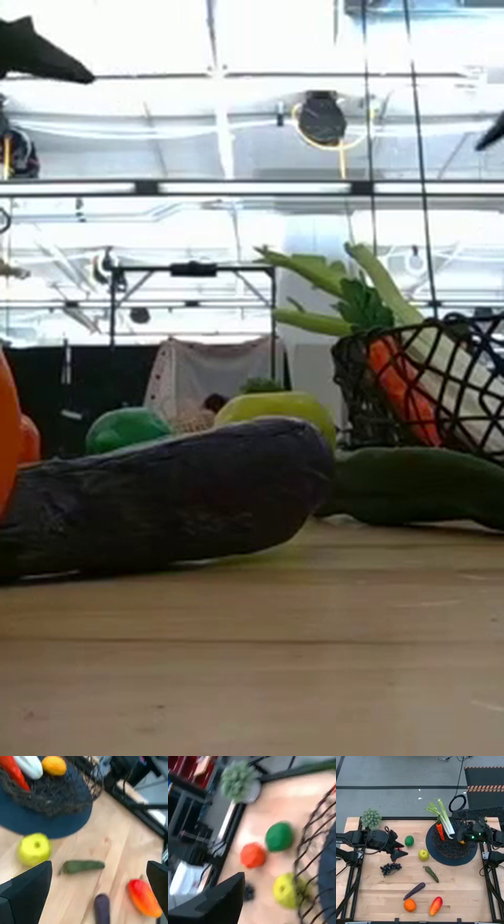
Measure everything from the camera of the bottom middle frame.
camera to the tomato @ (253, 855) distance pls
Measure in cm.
Approx. 47.0 cm

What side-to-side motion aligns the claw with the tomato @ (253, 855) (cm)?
6.6 cm left

